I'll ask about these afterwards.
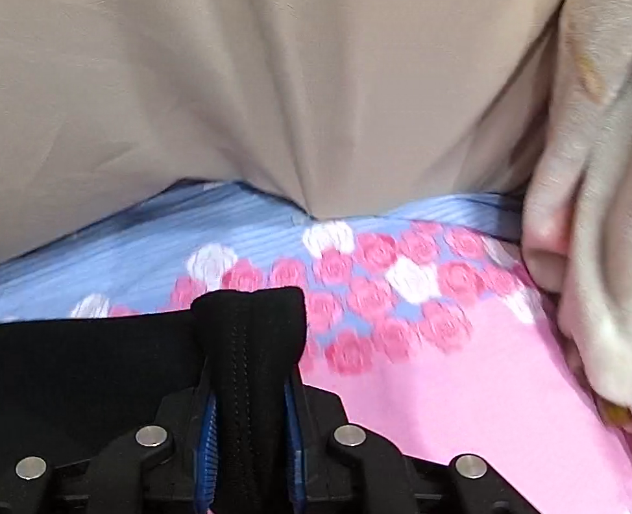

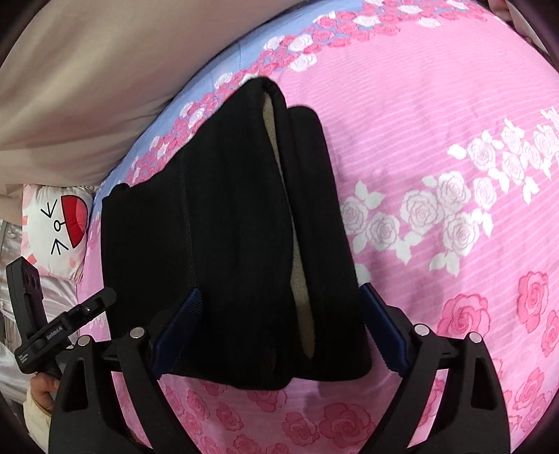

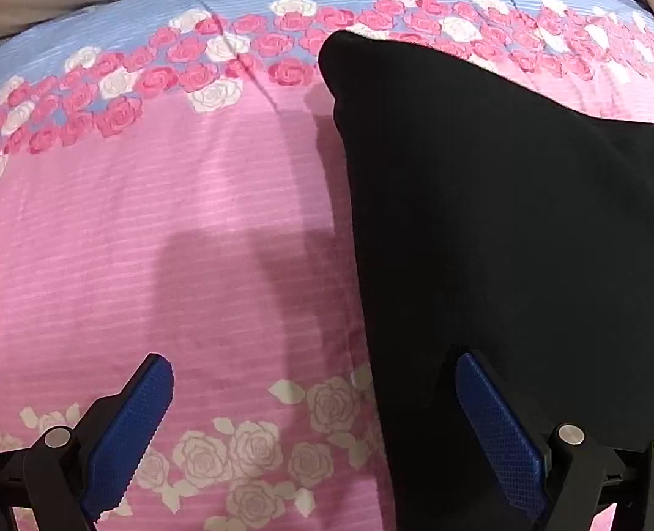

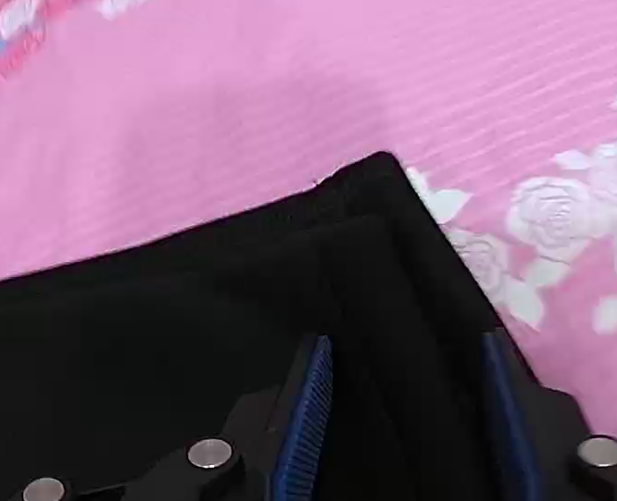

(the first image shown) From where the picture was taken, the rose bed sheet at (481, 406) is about 8.8 inches away.
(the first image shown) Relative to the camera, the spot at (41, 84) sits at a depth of 6.2 inches.
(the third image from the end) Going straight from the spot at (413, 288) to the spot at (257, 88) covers 6.6 inches.
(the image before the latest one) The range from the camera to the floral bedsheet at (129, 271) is 7.0 inches.
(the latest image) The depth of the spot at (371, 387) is 5.1 inches.
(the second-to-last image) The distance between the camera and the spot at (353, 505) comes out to 5.6 inches.
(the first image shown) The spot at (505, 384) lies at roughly 9.2 inches from the camera.
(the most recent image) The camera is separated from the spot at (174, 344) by 6.0 inches.
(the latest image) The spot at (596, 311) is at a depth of 5.1 inches.
